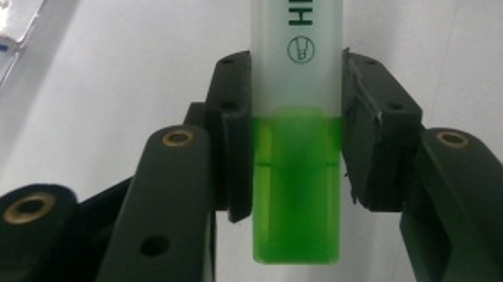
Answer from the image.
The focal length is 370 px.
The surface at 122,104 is 0.00 m above the table.
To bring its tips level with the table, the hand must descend 0.07 m.
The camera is 0.17 m above the table.
